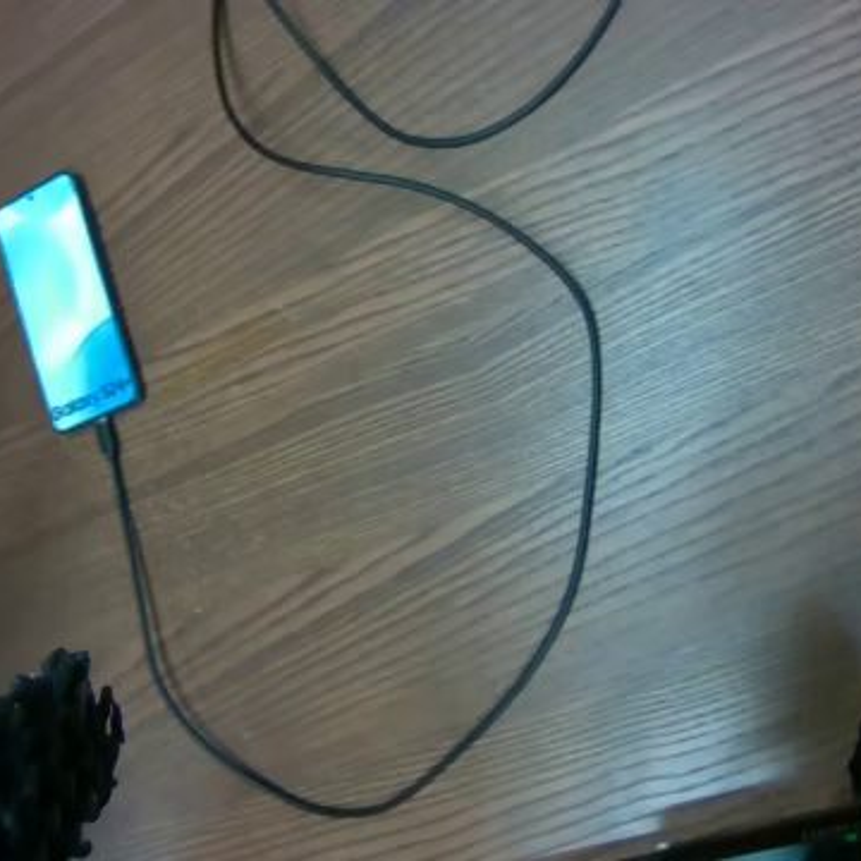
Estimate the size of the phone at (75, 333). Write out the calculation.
True size: about 15.7 cm
Edge pixels: (32, 189), (100, 416)
Apparent size = sqrt((100 - 32)^2 + (416 - 189)^2) = 237 px
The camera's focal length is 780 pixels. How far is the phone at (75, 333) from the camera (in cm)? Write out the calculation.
Depth = focal length * true size / apparent size = 780 * 15.7 / 237 = 51.7 cm
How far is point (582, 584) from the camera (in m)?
0.416
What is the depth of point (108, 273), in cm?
49.6
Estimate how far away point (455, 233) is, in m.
0.428
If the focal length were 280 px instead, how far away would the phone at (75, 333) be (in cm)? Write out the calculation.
Depth = focal length * true size / apparent size = 280 * 15.7 / 237 = 18.5 cm
